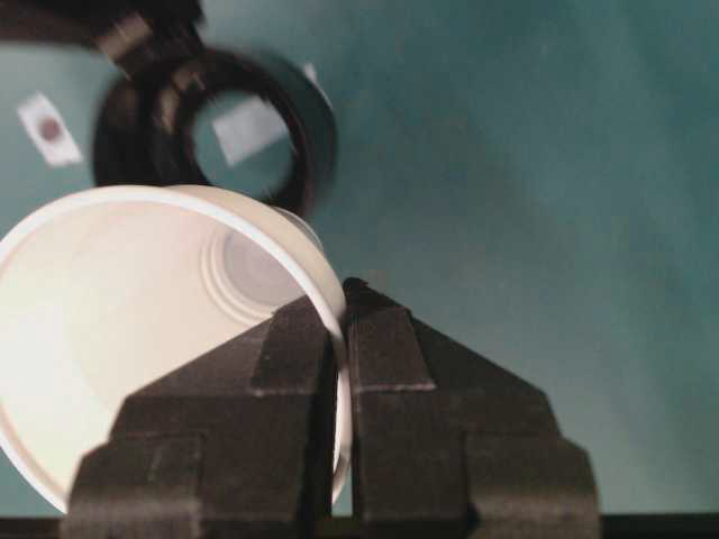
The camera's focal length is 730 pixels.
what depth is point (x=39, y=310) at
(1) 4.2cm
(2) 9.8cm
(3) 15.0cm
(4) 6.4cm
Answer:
3
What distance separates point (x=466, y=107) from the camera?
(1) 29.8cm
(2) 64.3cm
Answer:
1
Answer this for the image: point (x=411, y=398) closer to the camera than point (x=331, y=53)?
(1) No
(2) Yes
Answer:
2
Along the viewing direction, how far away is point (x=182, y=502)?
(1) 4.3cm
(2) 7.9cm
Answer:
2
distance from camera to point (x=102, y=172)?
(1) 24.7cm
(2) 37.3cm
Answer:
1
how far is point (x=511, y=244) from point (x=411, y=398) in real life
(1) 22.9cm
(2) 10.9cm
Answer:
1
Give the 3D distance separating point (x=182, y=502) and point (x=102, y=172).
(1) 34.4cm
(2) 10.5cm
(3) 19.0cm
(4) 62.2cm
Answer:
3
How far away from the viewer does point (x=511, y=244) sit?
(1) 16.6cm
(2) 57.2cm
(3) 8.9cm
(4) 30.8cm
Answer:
4
